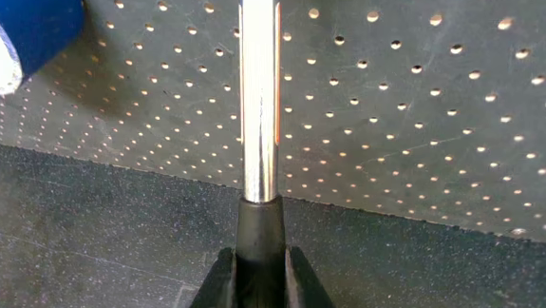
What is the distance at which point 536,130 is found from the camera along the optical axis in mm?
171

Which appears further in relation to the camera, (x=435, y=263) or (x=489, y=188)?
(x=435, y=263)

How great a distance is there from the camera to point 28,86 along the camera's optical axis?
250 millimetres

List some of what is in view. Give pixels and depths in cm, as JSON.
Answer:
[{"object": "blue tape roll", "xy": [9, 27], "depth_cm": 14.0}, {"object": "chrome shaft", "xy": [259, 89], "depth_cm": 8.3}]

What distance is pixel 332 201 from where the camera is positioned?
28.2 centimetres

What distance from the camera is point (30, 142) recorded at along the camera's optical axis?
338 millimetres

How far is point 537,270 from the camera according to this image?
24.4cm

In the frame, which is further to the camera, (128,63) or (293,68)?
(128,63)

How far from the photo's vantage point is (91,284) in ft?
0.266

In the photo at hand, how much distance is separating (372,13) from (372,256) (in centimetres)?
19.3

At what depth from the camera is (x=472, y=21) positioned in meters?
0.134

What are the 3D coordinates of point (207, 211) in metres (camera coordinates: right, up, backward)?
(-0.063, -0.055, -0.294)

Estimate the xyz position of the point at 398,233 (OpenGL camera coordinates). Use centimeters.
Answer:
(10.7, -6.8, -26.8)

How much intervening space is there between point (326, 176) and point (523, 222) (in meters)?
0.150

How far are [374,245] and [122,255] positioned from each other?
0.733 feet

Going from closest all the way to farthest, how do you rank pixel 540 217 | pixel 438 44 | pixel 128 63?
pixel 438 44
pixel 128 63
pixel 540 217

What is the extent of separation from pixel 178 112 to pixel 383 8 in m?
0.156

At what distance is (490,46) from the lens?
5.53 inches
